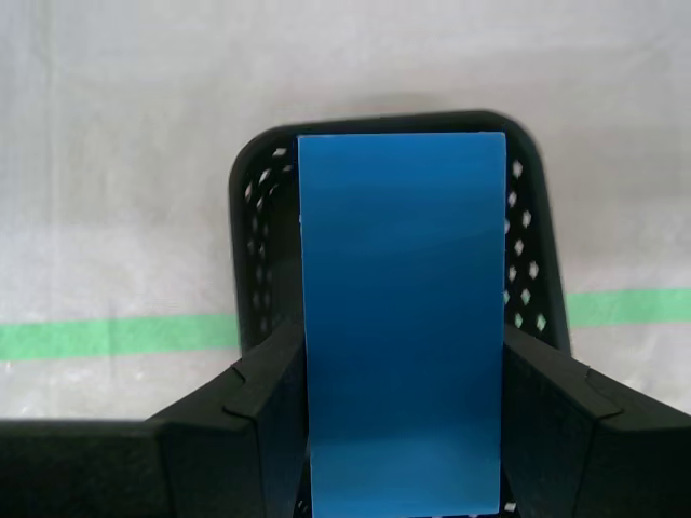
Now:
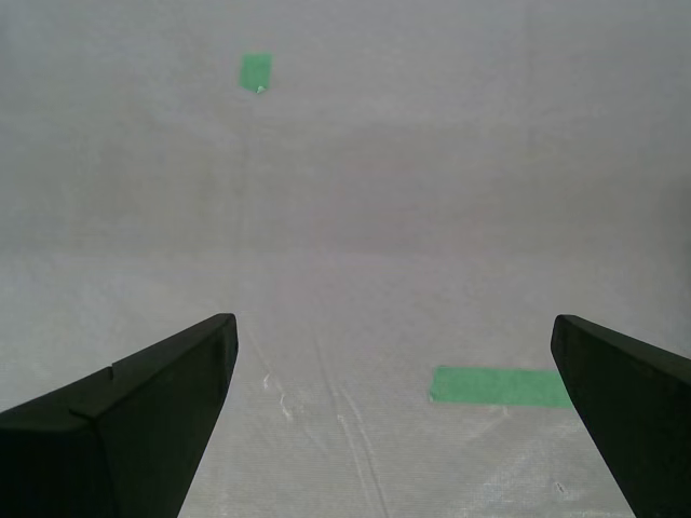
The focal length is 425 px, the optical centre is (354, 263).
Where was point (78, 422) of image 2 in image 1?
on the gripper
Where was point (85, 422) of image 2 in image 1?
on the gripper
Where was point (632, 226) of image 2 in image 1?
[126, 164]
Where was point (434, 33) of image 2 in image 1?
out of view
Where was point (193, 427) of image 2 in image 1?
on the gripper
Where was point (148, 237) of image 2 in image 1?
out of view
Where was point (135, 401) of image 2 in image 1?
on the gripper
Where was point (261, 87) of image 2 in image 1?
out of view
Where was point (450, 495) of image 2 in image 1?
out of view
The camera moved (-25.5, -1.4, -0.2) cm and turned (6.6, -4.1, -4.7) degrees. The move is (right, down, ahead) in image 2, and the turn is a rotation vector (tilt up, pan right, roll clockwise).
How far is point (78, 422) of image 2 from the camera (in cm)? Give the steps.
Same point in image 1: it moves with the camera, so can't triangulate
Estimated depth ≈ 5.6 cm
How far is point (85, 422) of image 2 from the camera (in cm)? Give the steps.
Same point in image 1: it moves with the camera, so can't triangulate
Estimated depth ≈ 5.7 cm
